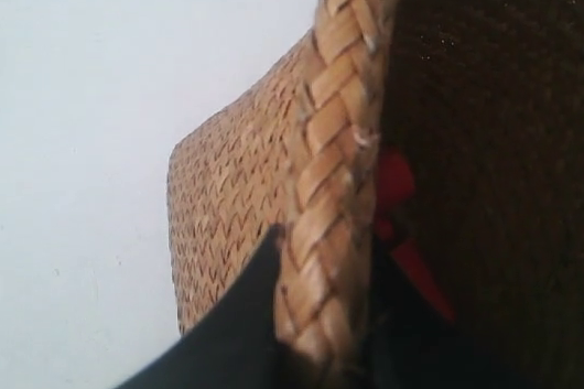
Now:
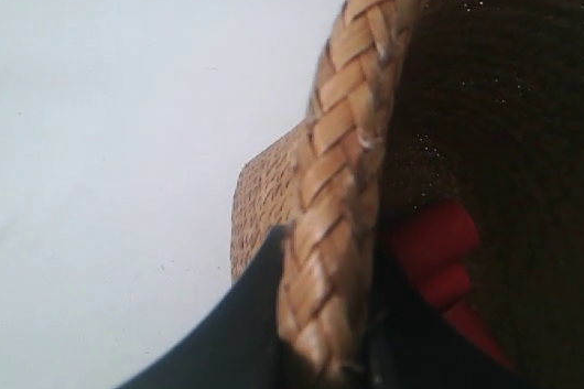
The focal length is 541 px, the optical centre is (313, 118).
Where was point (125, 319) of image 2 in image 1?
[13, 328]
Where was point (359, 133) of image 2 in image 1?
moved
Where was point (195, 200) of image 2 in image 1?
[84, 185]
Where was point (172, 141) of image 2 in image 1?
[52, 121]
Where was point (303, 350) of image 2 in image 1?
moved
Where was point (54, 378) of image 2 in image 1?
out of view
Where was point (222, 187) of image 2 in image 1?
[113, 168]
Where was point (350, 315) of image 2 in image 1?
on the gripper
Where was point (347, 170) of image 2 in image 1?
moved
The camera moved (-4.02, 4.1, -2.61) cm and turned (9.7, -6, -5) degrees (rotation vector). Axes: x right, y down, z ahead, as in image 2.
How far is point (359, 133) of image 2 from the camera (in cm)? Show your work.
Same point in image 1: it moved, so can't triangulate
Depth ≈ 7.9 cm
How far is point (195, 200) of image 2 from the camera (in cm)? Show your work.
Same point in image 1: (84, 185)
Lens distortion: small
With the camera's turn undone = (84, 185) rotated by (-9.7, 6, 5) degrees = (133, 258)
Parallax in x = 133 - 195 = -62 px
Pixels from centre = 133 - 313 = -180 px
Depth = (focal length · move right - pixels from centre · move ahead) / parallax = (541 · (-4.02) - (-180) · (-2.61)) / (-62) = (-2174.82 - 469.8) / (-62) = -2644.62 / (-62) = 42.7 cm
